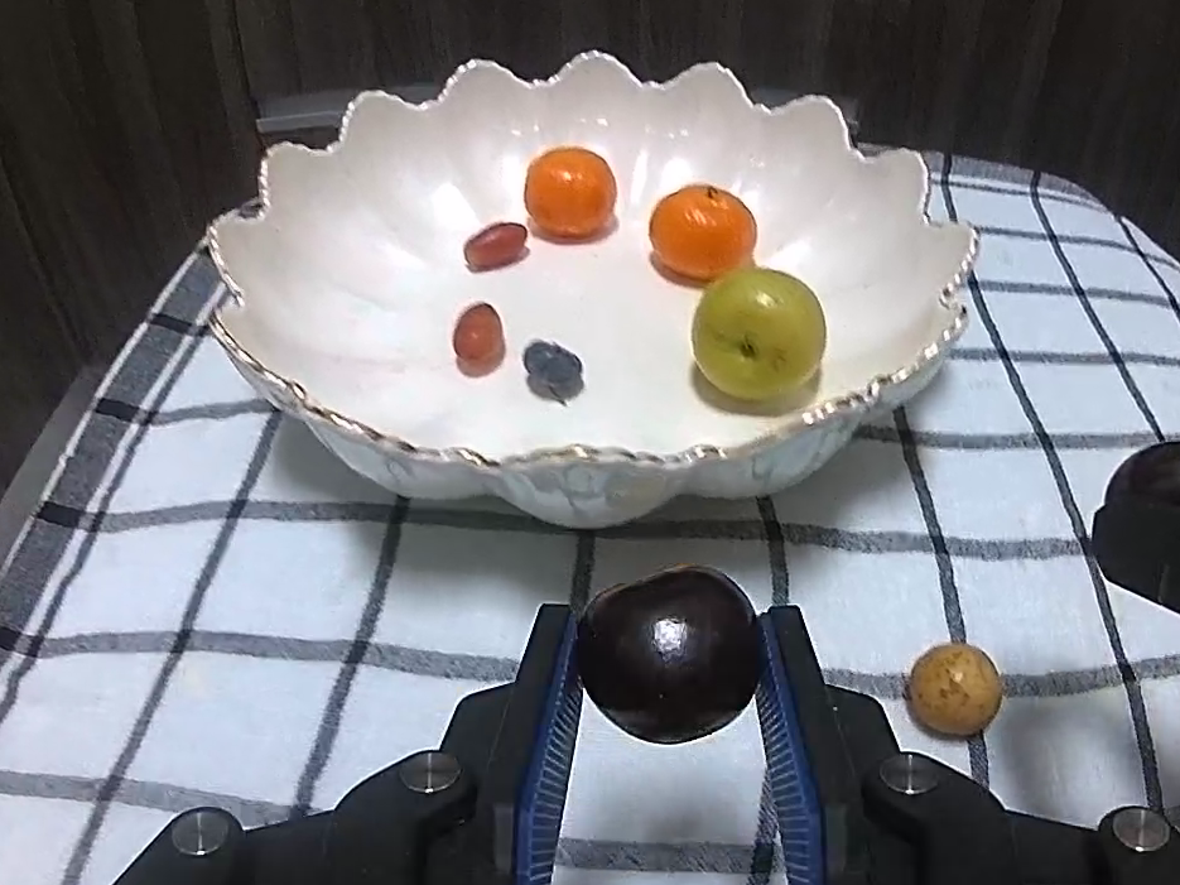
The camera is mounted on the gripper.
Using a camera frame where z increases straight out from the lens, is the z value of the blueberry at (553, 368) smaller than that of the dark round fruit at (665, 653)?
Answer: no
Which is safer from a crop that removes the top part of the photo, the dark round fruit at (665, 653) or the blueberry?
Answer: the dark round fruit
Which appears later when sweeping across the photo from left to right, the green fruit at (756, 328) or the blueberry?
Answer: the green fruit
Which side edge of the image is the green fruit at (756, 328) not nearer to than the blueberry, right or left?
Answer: left
